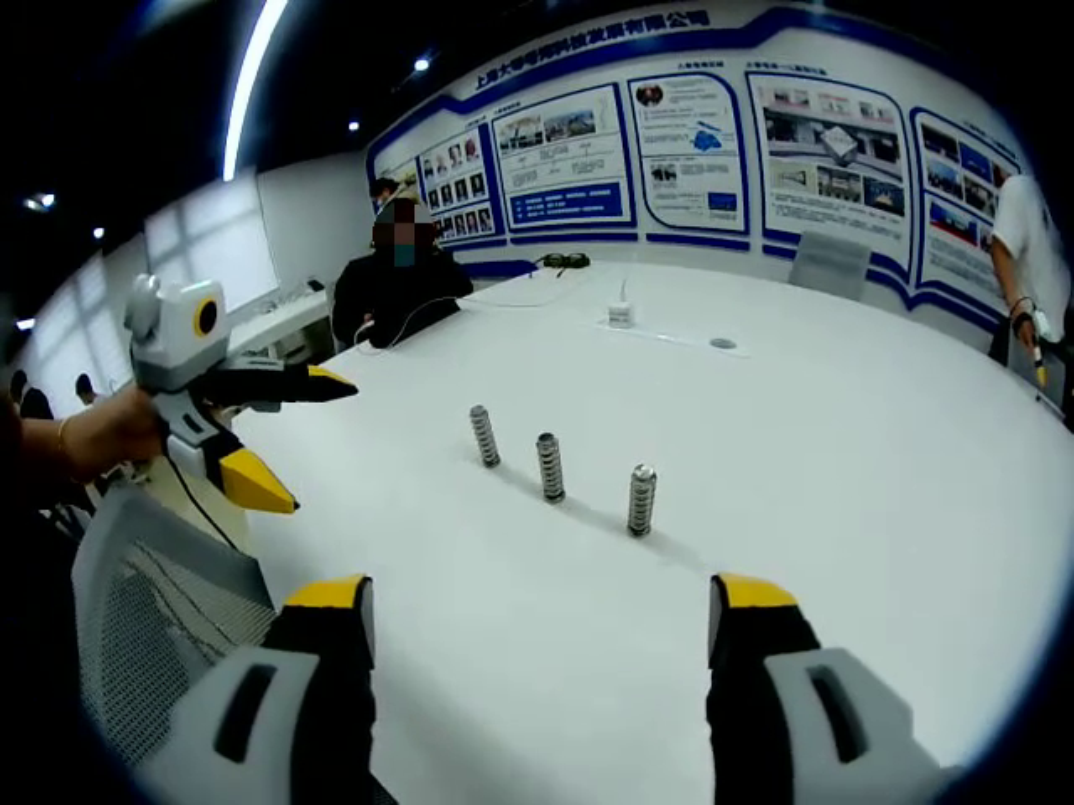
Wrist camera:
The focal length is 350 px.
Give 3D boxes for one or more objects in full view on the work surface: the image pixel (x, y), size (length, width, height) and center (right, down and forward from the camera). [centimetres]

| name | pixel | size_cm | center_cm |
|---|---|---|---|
| metal spring | [643, 478] | [1.5, 0.9, 5.6] | [6.7, 6.7, 21.3] |
| metal spring | [547, 446] | [1.6, 0.9, 5.7] | [1.1, 5.0, 25.4] |

